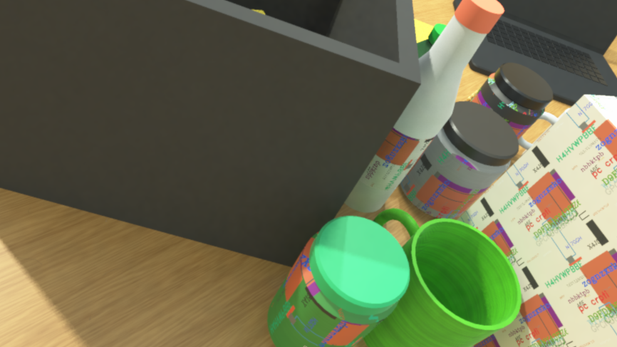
Query: camera to the laptop at column 556, row 42 distance pls
Report lengths in mm.
Result: 926 millimeters or so.
Query: camera to the jar at column 338, row 288 distance pls
Report lengths in mm.
Result: 269 millimeters or so.
Query: camera to the mug at column 455, row 282 distance pls
Report lengths in mm.
Result: 399 millimeters or so.
